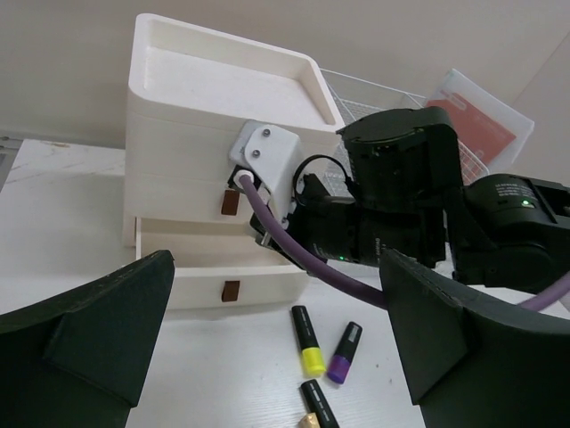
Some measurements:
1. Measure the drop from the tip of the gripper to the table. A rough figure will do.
33 centimeters.
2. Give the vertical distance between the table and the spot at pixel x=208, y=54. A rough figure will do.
25 centimeters.
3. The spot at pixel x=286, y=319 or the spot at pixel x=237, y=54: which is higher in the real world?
The spot at pixel x=237, y=54.
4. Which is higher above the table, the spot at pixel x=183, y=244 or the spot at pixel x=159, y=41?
The spot at pixel x=159, y=41.
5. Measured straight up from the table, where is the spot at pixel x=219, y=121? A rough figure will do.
24 centimeters.
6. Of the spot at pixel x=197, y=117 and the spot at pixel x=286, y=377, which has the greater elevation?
The spot at pixel x=197, y=117.
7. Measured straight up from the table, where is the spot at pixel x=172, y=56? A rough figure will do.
24 centimeters.
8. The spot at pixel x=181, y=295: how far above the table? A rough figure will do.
4 centimeters.
